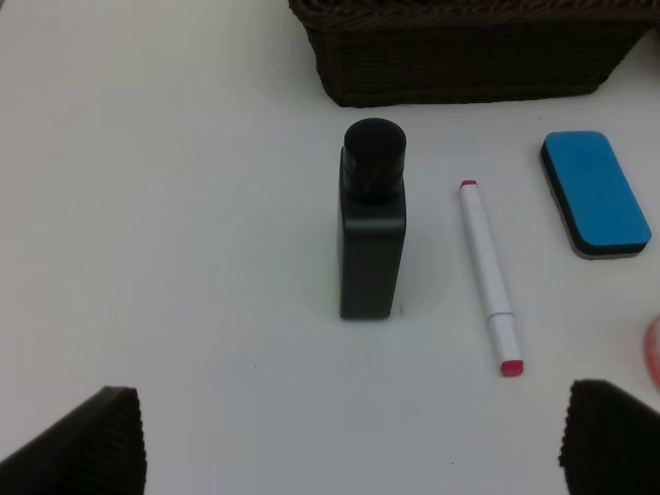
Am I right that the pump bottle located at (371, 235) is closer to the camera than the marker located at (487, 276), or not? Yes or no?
yes
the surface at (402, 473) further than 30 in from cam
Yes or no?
no
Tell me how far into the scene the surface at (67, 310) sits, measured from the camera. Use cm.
41
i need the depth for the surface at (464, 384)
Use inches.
15
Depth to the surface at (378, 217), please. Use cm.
33
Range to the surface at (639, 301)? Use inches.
17
